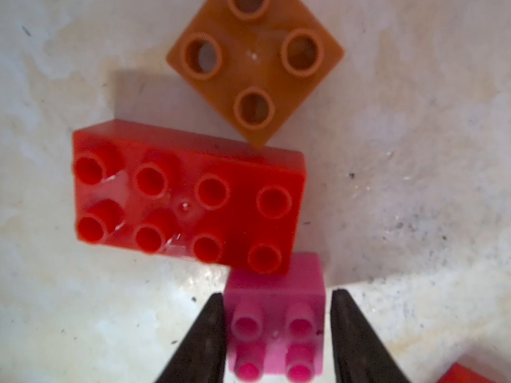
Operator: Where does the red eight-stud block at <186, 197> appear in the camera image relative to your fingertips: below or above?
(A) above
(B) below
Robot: (A)
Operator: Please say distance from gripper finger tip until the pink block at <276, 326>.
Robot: 11 millimeters
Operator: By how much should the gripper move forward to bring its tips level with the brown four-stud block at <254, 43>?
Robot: 7 millimeters
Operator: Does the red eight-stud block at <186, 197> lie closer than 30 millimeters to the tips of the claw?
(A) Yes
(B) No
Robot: (B)
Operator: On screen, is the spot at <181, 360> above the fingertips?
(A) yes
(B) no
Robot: (B)
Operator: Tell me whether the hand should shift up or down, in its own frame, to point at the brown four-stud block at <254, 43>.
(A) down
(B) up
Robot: (B)
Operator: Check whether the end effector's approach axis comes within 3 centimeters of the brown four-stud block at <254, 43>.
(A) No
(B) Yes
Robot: (A)
